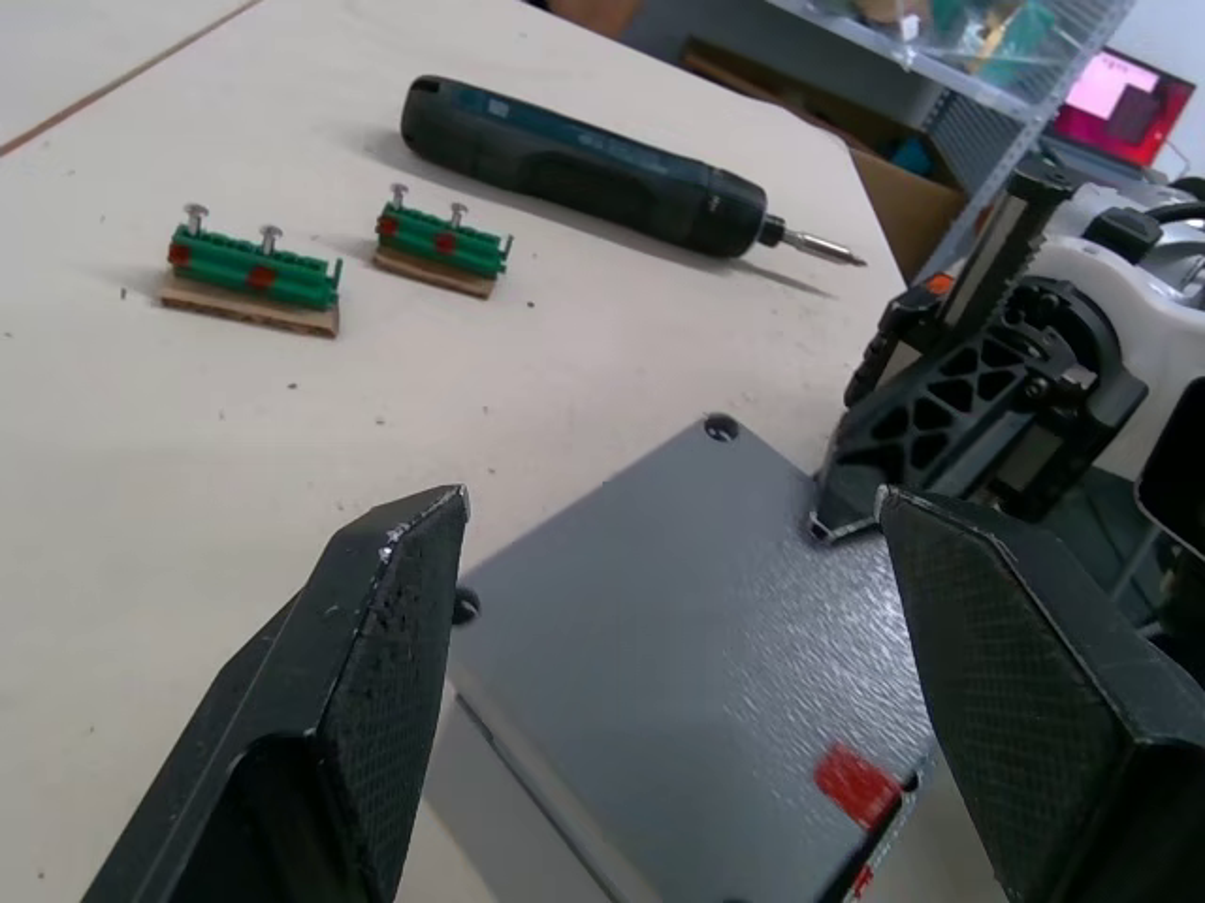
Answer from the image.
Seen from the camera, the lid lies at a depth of 12.5 centimeters.
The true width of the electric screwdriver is 3.6 centimeters.
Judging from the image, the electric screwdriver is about 23.8 centimeters long.
